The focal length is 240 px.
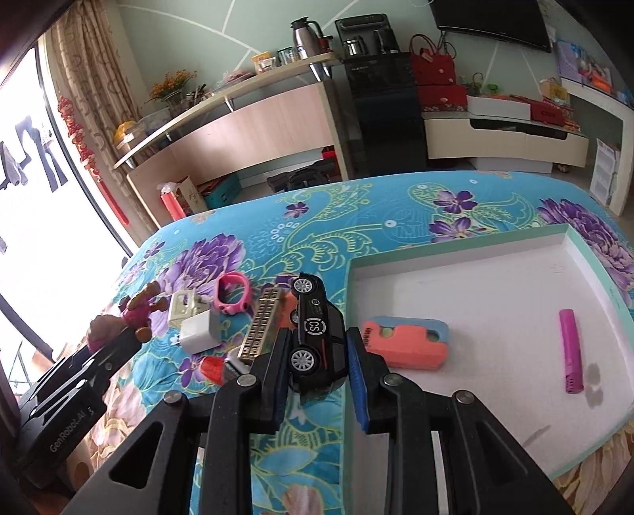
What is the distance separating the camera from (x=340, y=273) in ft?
0.896

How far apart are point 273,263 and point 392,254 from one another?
0.513 feet

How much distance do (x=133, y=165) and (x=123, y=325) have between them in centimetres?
161.4

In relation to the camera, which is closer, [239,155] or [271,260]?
[271,260]

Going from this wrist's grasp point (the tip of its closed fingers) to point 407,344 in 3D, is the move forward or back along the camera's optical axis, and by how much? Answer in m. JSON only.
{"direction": "forward", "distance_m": 0.039}

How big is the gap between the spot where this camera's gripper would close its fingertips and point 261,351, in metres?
0.084

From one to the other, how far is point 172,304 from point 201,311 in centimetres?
4.5

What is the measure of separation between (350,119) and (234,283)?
135.7cm

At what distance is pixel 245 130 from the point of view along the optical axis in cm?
127.5

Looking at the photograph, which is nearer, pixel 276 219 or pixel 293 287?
pixel 293 287

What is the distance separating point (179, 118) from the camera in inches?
31.90

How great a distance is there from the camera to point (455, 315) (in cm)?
19.0

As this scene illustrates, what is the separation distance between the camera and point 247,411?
66 millimetres

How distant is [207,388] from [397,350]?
184 millimetres

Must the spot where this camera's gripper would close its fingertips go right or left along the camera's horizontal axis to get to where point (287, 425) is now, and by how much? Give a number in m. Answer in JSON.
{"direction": "left", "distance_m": 0.024}

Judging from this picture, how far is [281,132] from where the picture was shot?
4.175ft

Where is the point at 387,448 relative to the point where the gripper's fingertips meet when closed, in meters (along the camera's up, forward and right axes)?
(-0.088, 0.004, 0.049)

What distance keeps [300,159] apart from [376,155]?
61.2cm

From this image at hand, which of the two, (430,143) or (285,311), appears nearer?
(285,311)

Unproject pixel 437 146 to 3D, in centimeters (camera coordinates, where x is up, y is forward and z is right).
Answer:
(66.4, 104.2, 64.2)

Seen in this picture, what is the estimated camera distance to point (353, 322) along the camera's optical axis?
0.694 ft

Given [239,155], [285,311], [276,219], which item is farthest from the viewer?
[239,155]

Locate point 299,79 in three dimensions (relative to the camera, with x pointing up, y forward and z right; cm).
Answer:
(122.0, 117.2, -10.2)

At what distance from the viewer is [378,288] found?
23.9cm

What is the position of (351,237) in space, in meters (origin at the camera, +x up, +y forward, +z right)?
(0.044, 0.306, 0.046)

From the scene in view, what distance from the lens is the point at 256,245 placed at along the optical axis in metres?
0.357

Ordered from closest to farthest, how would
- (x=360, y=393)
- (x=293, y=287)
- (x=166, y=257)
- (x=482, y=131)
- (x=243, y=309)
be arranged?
(x=360, y=393)
(x=293, y=287)
(x=243, y=309)
(x=166, y=257)
(x=482, y=131)
